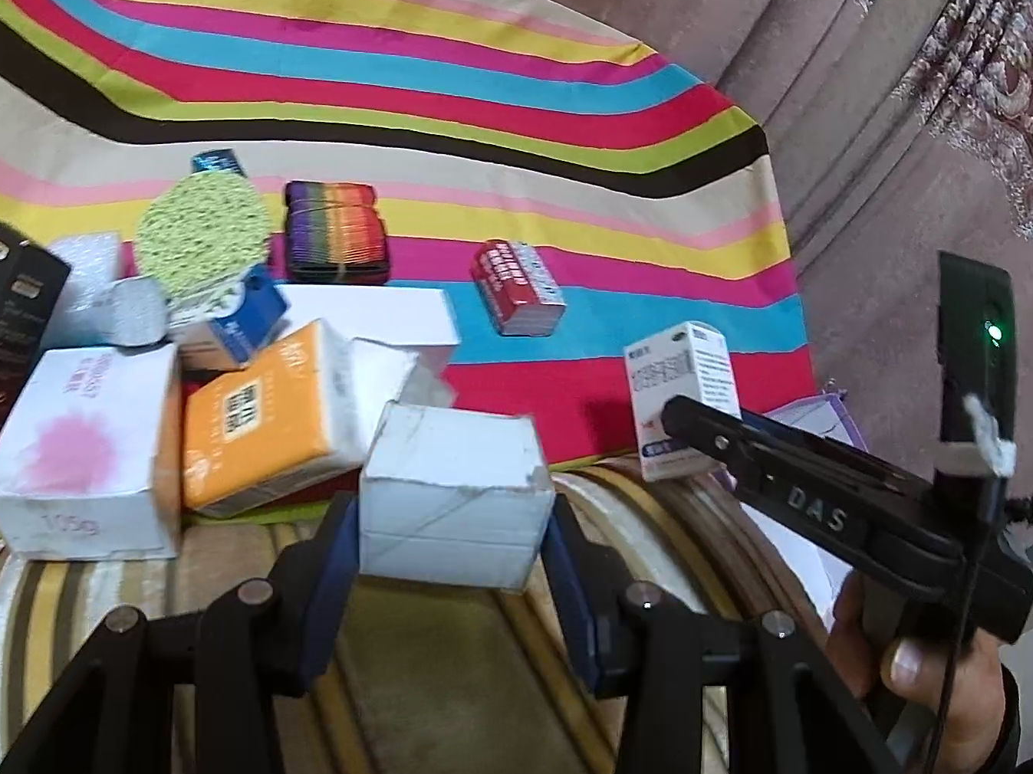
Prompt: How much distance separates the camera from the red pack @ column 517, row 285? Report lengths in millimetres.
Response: The camera is separated from the red pack @ column 517, row 285 by 272mm.

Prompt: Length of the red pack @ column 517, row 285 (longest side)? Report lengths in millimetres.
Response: The true length of the red pack @ column 517, row 285, not its pixel size, is 68mm.

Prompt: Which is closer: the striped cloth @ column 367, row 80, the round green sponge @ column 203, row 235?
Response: Checking the striped cloth @ column 367, row 80 against the round green sponge @ column 203, row 235, the one with less depth is the round green sponge.

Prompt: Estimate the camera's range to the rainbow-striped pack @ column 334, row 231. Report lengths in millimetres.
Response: The rainbow-striped pack @ column 334, row 231 lies at roughly 241mm from the camera.

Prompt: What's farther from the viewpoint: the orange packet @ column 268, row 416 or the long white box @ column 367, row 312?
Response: Comparing how far the orange packet @ column 268, row 416 and the long white box @ column 367, row 312 are from the camera, the farther is the long white box.

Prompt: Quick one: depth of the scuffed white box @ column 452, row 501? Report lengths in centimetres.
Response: From the lens, the scuffed white box @ column 452, row 501 is about 10.3cm away.

